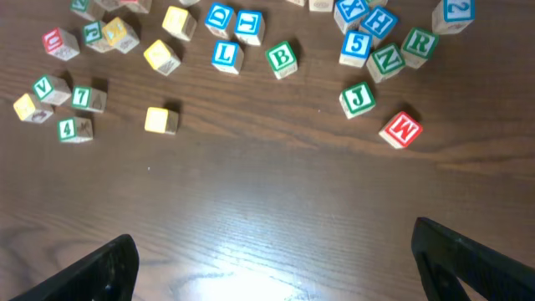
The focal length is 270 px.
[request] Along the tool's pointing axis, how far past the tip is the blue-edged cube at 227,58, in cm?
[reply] about 28 cm
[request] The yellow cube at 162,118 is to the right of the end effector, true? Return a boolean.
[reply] false
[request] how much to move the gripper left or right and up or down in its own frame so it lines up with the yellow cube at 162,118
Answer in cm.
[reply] left 13 cm / down 4 cm
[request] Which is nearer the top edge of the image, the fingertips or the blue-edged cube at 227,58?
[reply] the blue-edged cube at 227,58
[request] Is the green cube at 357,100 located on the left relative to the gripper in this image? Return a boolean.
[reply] false
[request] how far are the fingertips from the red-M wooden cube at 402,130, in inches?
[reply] about 10 in
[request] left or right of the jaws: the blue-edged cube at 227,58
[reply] left
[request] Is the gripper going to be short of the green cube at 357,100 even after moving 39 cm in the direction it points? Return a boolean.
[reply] false
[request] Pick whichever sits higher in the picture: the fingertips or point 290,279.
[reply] the fingertips
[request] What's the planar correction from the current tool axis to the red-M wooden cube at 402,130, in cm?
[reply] right 15 cm / down 3 cm
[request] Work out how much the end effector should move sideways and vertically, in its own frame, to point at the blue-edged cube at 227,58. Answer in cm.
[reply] left 5 cm / up 3 cm
